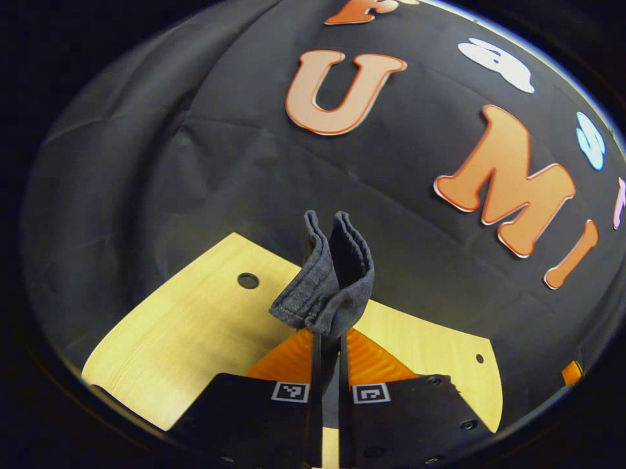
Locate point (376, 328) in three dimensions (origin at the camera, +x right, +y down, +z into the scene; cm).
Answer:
(16.8, 29.0, 49.2)

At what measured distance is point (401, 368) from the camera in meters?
0.08

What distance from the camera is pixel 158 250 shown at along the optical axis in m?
0.64

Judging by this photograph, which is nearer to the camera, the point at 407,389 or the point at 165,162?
the point at 407,389

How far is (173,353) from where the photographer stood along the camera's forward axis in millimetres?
253

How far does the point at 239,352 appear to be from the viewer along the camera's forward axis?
0.32 metres

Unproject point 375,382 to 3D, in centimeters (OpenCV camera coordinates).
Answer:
(2.6, 7.6, 6.9)

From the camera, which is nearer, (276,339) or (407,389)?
(407,389)

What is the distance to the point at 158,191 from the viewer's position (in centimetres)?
54.4

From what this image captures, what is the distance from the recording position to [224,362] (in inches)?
11.19

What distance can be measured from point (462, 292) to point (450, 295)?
0.122 ft

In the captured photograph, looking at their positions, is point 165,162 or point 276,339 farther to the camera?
point 165,162

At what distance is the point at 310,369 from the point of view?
0.272 ft

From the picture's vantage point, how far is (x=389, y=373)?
7.5 cm

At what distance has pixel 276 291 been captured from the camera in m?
0.50

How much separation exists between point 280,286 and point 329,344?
416 mm

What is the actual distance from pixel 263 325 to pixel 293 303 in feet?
1.12

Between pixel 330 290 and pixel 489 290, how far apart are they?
0.58m

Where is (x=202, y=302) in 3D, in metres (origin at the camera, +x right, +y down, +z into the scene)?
(-0.243, 0.164, 0.385)

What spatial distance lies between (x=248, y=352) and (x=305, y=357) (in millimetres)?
311

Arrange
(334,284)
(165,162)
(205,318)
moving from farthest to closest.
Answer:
(165,162) → (205,318) → (334,284)

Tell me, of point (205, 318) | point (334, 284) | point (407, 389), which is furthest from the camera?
point (205, 318)

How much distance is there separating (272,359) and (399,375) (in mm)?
66
